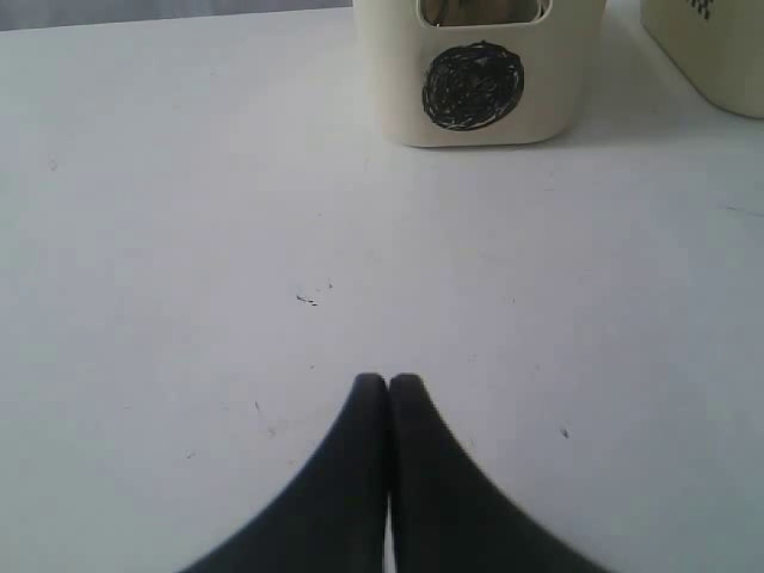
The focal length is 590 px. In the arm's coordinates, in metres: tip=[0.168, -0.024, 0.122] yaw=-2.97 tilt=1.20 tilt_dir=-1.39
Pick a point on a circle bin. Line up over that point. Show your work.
Circle bin: at (478, 108)
Where the gripper would land: below the picture
Error right in the picture ≈ 0.058 m
Error up in the picture ≈ 0.276 m
Picture right, in the arm's axes = (cos(yaw), sin(yaw)) = (cos(-2.97), sin(-2.97)) = (-0.985, -0.171)
Picture up, in the arm's axes = (-sin(yaw), cos(yaw)) = (0.171, -0.985)
Move = error right × picture right + error up × picture up = 0.058 × (-0.985, -0.171) + 0.276 × (0.171, -0.985) = (-0.010, -0.282) m
Goal = tip + move = (0.168, -0.024) + (-0.010, -0.282) = (0.158, -0.306) m
Distance to move = √((-0.010)² + (-0.282)²) = 0.282 m
Already lined up (within 0.02 m)? 0.282 ≥ 0.02, so no
